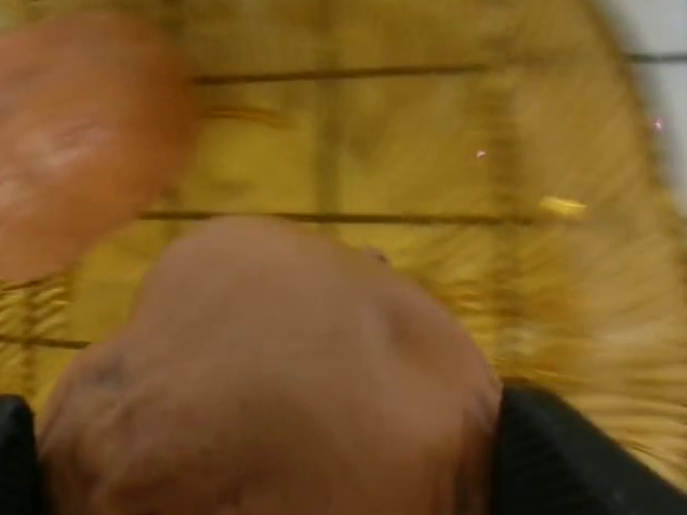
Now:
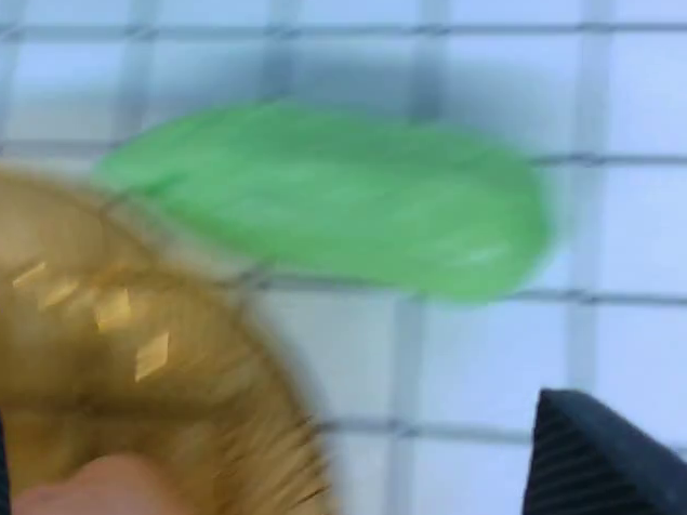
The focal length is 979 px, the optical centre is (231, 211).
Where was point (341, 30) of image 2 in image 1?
out of view
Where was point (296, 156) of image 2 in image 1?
out of view
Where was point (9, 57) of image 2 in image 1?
out of view
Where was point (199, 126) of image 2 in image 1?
out of view
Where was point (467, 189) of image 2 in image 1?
out of view
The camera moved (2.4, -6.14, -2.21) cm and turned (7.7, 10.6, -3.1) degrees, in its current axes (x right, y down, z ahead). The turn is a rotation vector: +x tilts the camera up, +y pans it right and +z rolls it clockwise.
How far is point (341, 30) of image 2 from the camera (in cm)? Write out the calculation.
Same point in image 1: out of view, so can't triangulate
Depth ≈ 30.4 cm
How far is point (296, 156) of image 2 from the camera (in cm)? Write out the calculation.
Same point in image 1: out of view, so can't triangulate
Depth ≈ 25.7 cm
